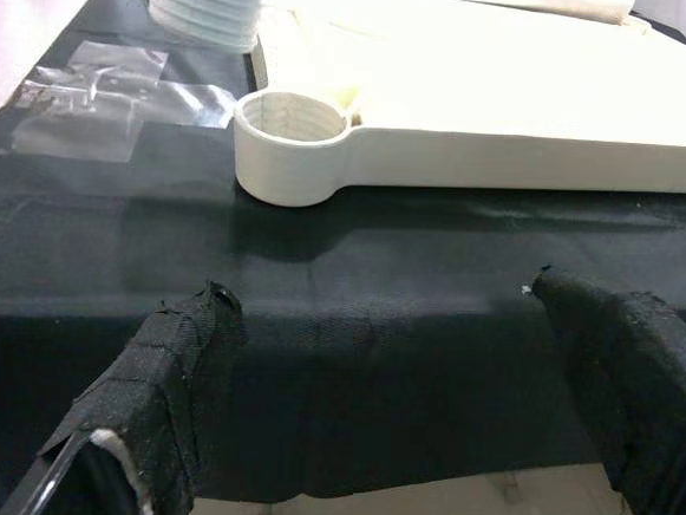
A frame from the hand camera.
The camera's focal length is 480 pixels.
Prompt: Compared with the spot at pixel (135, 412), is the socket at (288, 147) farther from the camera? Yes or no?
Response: yes

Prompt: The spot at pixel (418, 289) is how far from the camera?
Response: approximately 7.8 in

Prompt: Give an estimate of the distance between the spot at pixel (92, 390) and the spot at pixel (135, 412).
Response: approximately 0.4 in

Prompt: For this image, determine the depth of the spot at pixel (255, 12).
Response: approximately 7.7 in

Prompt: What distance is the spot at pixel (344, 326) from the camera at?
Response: approximately 7.2 in

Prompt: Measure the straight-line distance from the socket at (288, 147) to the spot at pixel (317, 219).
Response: approximately 1.4 in

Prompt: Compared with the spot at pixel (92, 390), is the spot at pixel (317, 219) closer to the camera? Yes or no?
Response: no

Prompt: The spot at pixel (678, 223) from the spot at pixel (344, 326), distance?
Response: approximately 9.2 in

